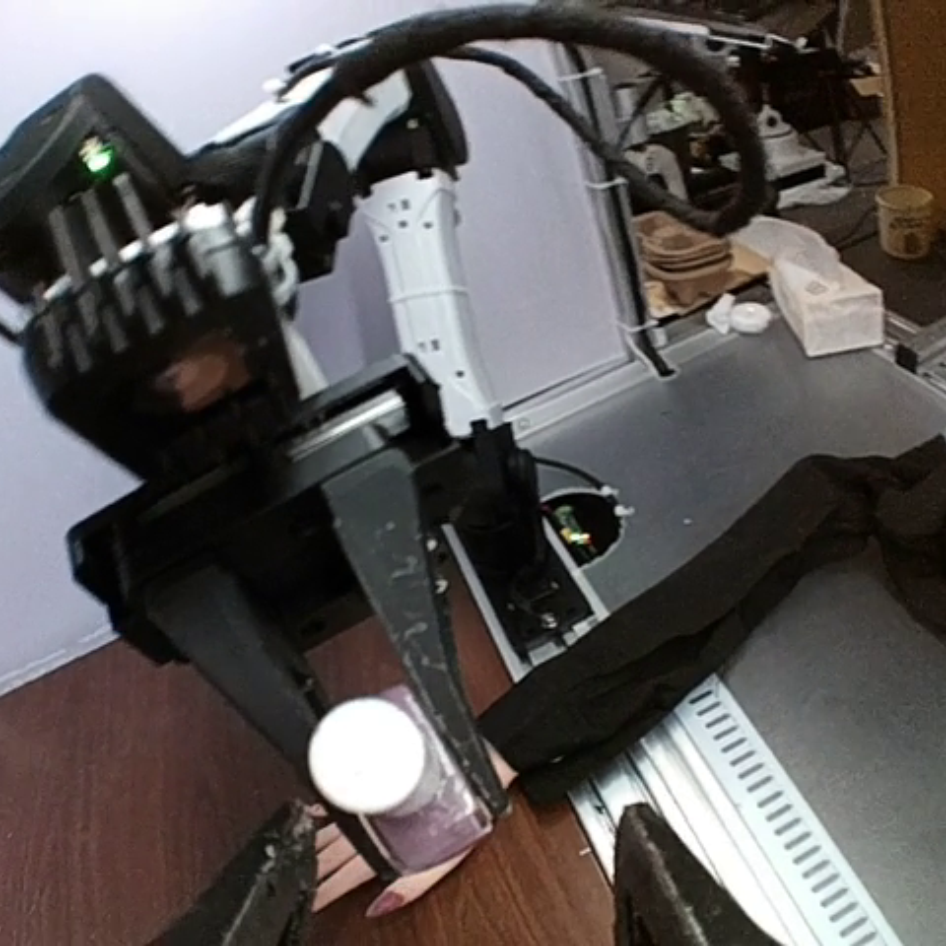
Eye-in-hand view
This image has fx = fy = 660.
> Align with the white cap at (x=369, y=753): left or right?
left
